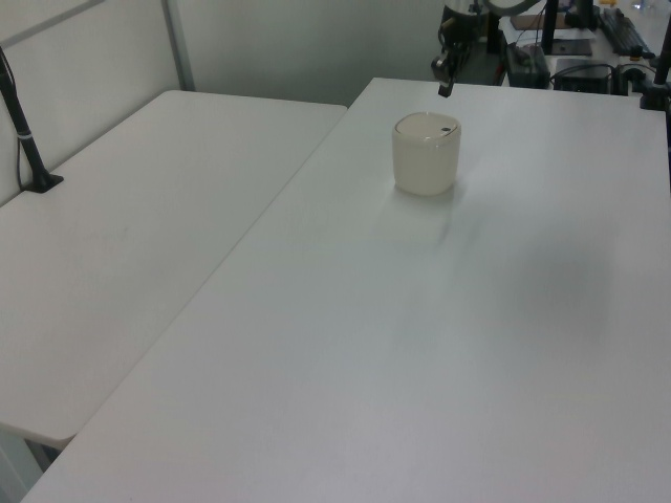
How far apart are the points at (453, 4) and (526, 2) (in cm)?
17.1
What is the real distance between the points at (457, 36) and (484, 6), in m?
0.066
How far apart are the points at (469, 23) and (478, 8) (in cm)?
3.5
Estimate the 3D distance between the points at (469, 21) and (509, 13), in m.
0.140
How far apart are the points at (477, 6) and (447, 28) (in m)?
0.069
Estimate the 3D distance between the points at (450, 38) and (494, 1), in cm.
17.6
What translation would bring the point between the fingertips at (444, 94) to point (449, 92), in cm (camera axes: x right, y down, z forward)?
0.8, -0.1, -1.4
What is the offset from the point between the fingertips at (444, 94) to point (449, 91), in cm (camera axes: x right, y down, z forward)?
0.7, -0.2, -1.6
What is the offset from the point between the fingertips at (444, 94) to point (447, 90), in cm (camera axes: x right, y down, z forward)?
0.3, -0.4, -1.8
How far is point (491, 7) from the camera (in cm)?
97.0
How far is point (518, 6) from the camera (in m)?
0.940
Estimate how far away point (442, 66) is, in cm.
113.4
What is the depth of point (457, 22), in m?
1.096
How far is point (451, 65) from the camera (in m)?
1.168
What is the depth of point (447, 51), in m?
1.138
